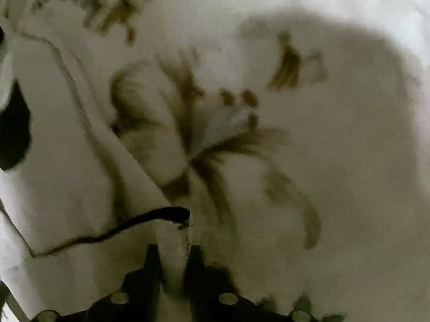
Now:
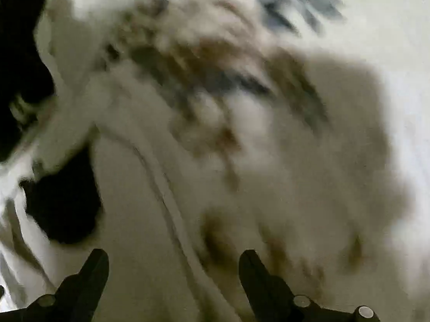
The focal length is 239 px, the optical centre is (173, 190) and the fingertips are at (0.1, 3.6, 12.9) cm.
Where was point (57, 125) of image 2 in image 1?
[6, 65]
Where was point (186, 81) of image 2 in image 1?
out of view
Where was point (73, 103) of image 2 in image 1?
[18, 42]
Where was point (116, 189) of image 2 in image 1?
[39, 86]
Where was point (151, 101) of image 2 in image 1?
[69, 11]
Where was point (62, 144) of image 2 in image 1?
[10, 77]
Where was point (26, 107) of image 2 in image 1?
out of view
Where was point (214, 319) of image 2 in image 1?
[127, 191]
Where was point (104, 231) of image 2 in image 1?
[34, 133]
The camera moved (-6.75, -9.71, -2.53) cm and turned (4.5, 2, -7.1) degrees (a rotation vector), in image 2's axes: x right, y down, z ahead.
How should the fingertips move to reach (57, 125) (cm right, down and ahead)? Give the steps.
In image 1: (6, 65)
Lens distortion: too large to triangulate
Estimated depth ≈ 25.6 cm
Right of the camera ≈ -14.0 cm
Down from the camera ≈ -7.8 cm
From the fingertips = (right, down, depth) − fingertips = (-14.0, -7.8, 25.6) − (0.1, 3.6, 12.9) = (-14.1, -11.4, 12.7) cm
Between the fingers? no
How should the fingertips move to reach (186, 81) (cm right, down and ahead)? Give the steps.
In image 1: out of view, so can't triangulate
Estimated depth ≈ 19.1 cm
Right of the camera ≈ 1.1 cm
Down from the camera ≈ -9.5 cm
From the fingertips = (right, down, depth) − fingertips = (1.1, -9.5, 19.1) − (0.1, 3.6, 12.9) = (1.0, -13.1, 6.2) cm
Between the fingers? no
